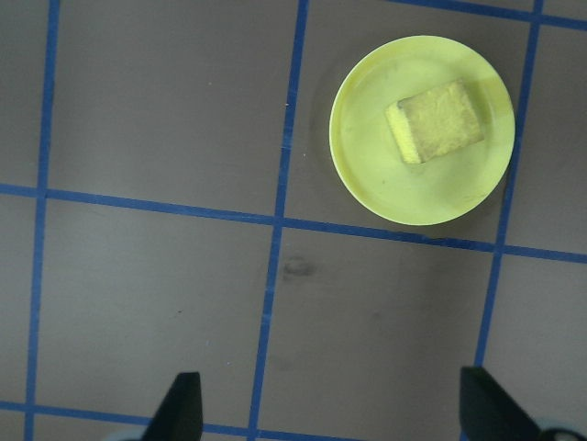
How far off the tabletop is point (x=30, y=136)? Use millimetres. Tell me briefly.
Point (x=30, y=136) is 0 millimetres above the tabletop.

